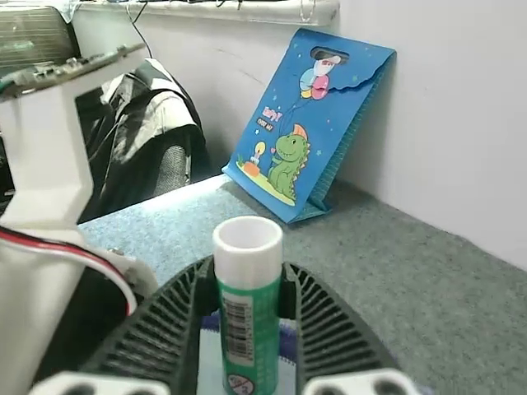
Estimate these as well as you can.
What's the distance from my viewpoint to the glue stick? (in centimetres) About 11.5 centimetres.
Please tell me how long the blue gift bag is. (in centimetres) About 25.6 centimetres.
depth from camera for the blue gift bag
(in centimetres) About 50.0 centimetres.
